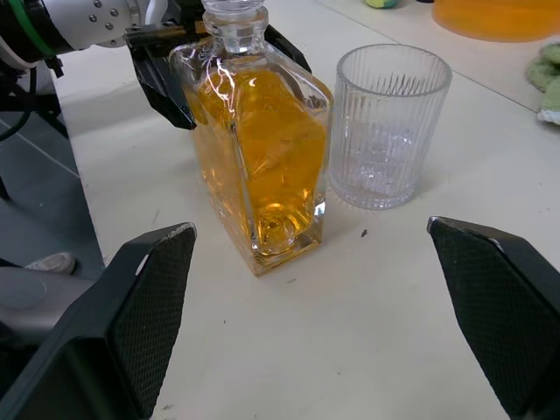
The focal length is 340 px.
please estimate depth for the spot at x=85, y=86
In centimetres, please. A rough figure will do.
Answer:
About 38 cm from the camera.
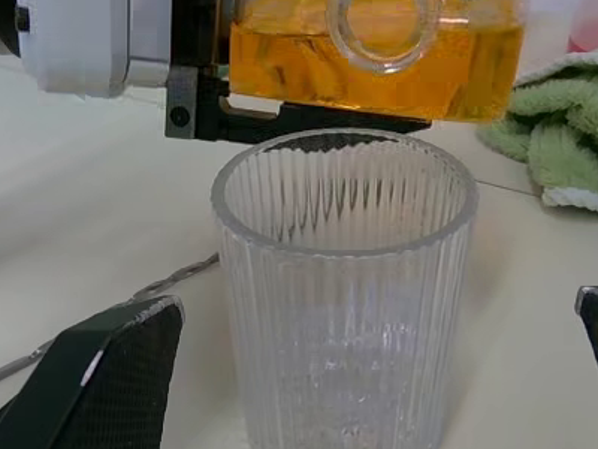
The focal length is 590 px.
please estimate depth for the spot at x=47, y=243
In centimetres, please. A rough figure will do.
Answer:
About 30 cm from the camera.
